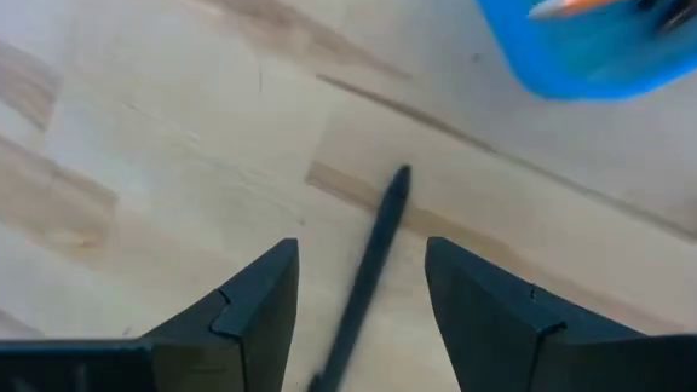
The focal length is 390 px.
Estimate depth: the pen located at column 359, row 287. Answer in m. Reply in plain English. The pen located at column 359, row 287 lies at roughly 0.176 m from the camera.
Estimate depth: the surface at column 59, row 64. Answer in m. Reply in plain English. The surface at column 59, row 64 lies at roughly 0.184 m from the camera.
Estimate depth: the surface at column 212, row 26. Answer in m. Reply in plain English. The surface at column 212, row 26 lies at roughly 0.173 m from the camera.
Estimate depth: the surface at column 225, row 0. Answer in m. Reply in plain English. The surface at column 225, row 0 lies at roughly 0.171 m from the camera.
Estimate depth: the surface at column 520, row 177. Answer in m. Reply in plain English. The surface at column 520, row 177 lies at roughly 0.164 m from the camera.
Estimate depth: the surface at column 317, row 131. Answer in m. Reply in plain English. The surface at column 317, row 131 lies at roughly 0.172 m from the camera.
